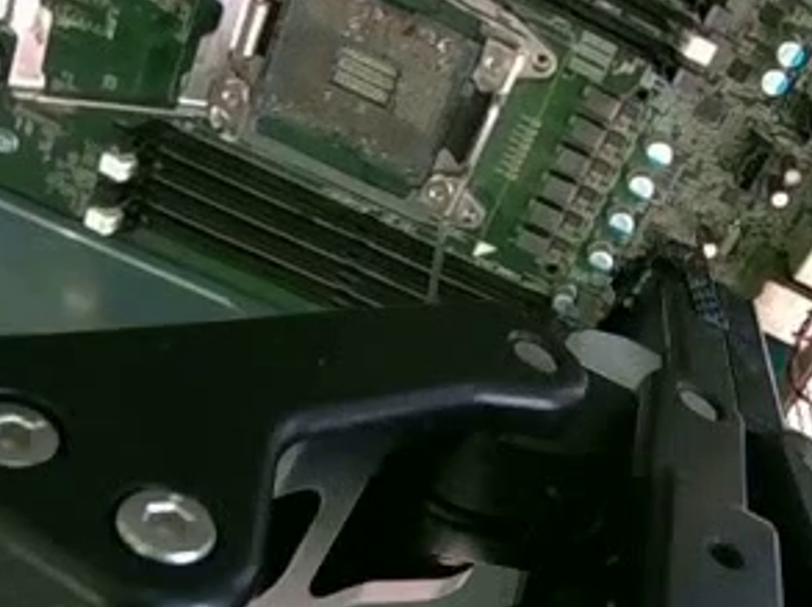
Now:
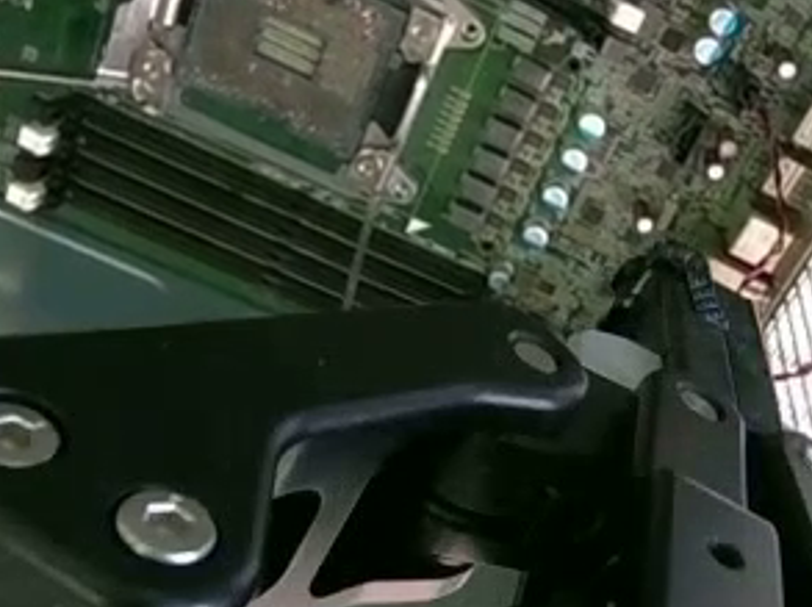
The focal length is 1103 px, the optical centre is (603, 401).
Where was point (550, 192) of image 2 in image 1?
[615, 218]
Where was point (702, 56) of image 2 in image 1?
[769, 87]
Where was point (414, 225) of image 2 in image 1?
[481, 249]
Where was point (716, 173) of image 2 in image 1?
[780, 200]
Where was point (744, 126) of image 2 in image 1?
[807, 154]
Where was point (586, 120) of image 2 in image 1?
[653, 148]
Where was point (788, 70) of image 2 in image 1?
out of view
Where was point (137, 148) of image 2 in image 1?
[211, 173]
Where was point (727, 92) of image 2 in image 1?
[792, 122]
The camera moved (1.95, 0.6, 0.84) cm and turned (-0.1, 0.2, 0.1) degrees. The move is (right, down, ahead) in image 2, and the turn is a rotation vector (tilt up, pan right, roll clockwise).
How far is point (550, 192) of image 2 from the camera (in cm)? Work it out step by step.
Match in image 1: (615, 218)
Lens distortion: small
Corrected for the turn = (615, 218) rotated by (0.1, -0.2, -0.1) degrees = (611, 216)
Disparity in x = 611 - 550 = 61 px
Pixels from centre = 611 - 603 = 8 px
Depth = (focal length * move right - pixels from centre * move ahead) / disparity = (1103 * 1.95 - 8 * 0.84) / 61 = (2150.85 - 6.72) / 61 = 2144.13 / 61 = 35.1 cm
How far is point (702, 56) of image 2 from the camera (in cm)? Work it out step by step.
Match in image 1: (769, 87)
Lens distortion: small
Corrected for the turn = (769, 87) rotated by (0.1, -0.2, -0.1) degrees = (765, 85)
Disparity in x = 765 - 702 = 63 px
Pixels from centre = 765 - 603 = 162 px
Depth = (focal length * move right - pixels from centre * move ahead) / disparity = (1103 * 1.95 - 162 * 0.84) / 63 = (2150.85 - 136.08) / 63 = 2014.77 / 63 = 32.0 cm
